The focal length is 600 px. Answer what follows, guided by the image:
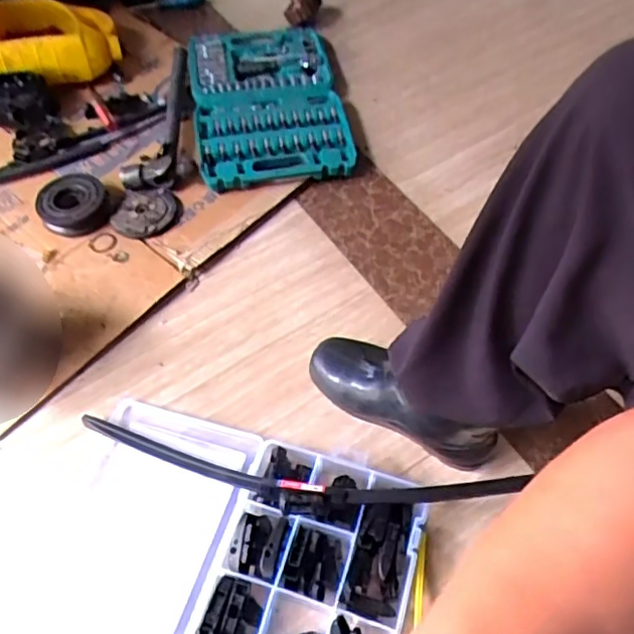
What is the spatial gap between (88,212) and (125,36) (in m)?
0.457

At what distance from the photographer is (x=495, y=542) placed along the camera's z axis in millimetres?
283

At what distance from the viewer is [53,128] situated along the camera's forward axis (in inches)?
40.19

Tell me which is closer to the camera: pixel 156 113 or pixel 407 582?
pixel 407 582

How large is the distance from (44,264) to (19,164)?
0.676 ft

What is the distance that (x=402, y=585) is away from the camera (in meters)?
0.640

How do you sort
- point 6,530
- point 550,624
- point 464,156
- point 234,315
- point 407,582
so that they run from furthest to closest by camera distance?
point 464,156 > point 234,315 > point 6,530 > point 407,582 > point 550,624

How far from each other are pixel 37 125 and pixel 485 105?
0.779 meters

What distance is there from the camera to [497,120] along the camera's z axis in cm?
109.7

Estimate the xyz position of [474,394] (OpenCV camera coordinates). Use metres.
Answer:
(0.139, 0.069, 0.530)

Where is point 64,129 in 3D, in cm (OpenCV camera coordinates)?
(-43.0, -32.0, 102.3)

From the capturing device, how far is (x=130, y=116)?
105.8cm

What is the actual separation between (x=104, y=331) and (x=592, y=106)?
26.34 inches

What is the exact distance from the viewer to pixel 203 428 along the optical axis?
0.745m

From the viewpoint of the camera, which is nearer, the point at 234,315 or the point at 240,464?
the point at 240,464

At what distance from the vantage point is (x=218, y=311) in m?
0.860

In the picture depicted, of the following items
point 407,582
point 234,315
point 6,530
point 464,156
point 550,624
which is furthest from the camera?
point 464,156

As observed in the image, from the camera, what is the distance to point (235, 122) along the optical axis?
0.980 meters

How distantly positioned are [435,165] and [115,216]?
52.7 centimetres

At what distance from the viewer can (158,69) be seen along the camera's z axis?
1077mm

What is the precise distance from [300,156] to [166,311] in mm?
327

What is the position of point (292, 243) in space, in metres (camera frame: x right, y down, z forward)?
(-0.038, -0.113, 0.915)

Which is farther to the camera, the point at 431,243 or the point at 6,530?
the point at 431,243
